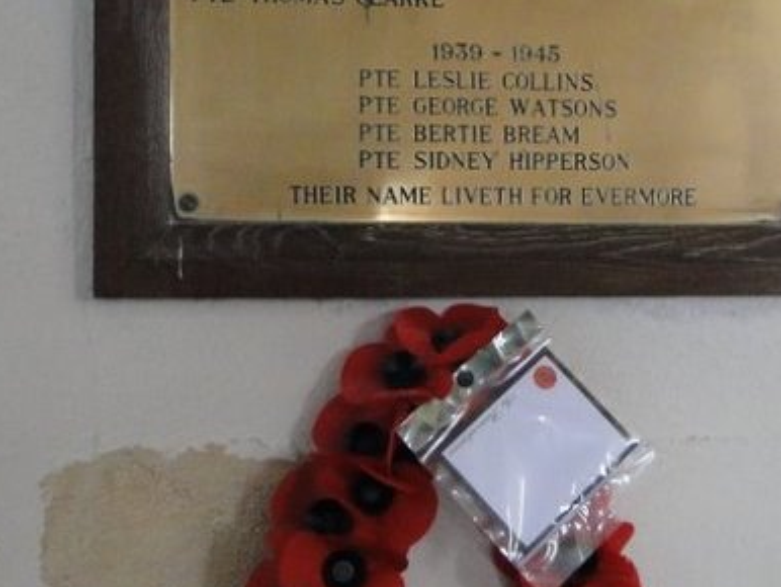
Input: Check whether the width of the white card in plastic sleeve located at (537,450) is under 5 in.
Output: yep
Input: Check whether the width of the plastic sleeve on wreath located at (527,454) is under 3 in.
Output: nope
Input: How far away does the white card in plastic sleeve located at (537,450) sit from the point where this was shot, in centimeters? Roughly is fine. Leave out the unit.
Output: 122
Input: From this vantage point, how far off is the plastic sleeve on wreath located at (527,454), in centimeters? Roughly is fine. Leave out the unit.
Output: 122
